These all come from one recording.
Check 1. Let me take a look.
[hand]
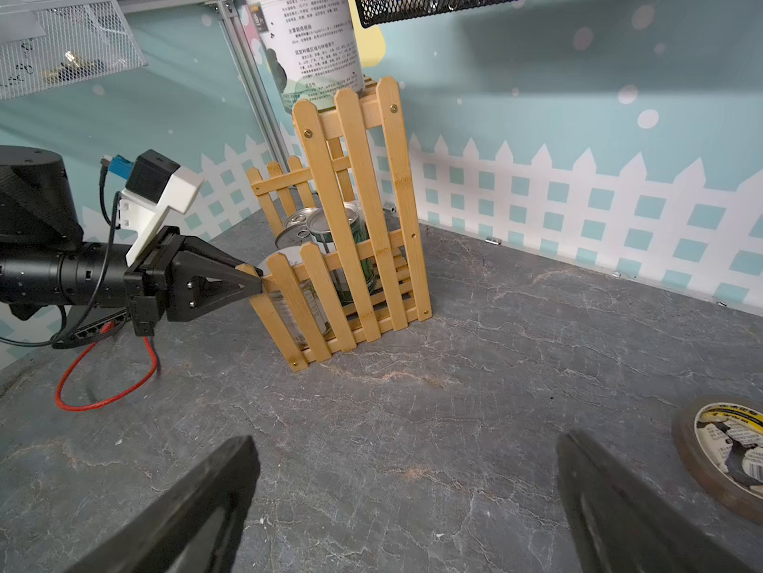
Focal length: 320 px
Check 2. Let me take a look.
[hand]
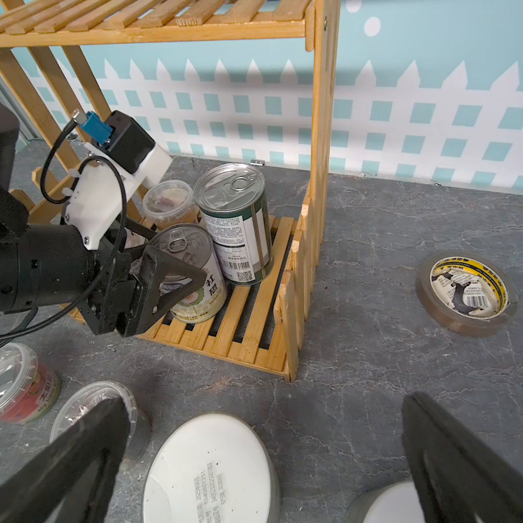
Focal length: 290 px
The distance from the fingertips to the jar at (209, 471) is 137 mm.
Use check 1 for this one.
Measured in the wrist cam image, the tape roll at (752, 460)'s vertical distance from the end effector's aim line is 174 mm down.
